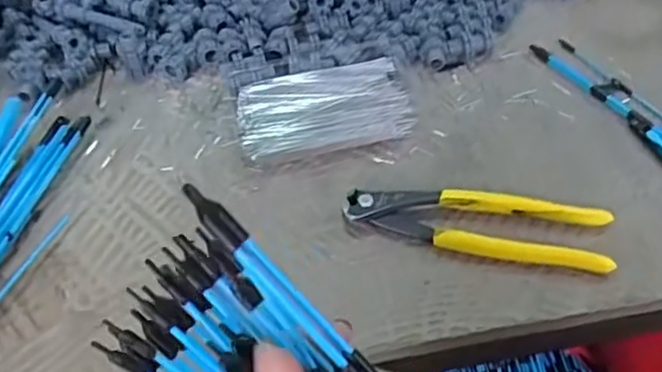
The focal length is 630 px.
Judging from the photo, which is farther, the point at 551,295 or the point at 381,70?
the point at 381,70

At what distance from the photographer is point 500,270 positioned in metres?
0.383

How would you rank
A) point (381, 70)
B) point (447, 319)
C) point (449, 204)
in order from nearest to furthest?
point (447, 319) < point (449, 204) < point (381, 70)

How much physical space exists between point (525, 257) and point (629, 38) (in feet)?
0.862

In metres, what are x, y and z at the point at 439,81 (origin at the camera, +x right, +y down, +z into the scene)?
(0.088, -0.085, 0.510)

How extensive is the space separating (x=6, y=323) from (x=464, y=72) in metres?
0.378

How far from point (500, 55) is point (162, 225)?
303 mm

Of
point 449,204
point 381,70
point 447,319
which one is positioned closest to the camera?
point 447,319

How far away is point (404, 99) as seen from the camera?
47.7 cm

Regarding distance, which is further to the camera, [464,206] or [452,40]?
[452,40]

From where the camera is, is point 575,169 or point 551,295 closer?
point 551,295

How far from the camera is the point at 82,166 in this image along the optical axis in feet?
1.565

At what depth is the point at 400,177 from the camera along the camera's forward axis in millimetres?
442

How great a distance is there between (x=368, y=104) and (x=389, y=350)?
0.650 ft

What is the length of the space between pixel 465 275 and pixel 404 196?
0.215 feet

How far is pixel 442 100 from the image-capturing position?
49.2 centimetres

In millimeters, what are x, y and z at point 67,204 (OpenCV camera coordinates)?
(-189, 13, 452)

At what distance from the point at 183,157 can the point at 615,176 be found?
12.22 inches

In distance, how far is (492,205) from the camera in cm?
40.8

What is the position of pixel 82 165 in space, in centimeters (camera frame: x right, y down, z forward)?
(-18.8, -1.5, 47.7)

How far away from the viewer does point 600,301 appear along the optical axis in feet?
1.207

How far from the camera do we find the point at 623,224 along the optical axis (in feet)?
1.299

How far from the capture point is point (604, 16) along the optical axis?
0.555 metres
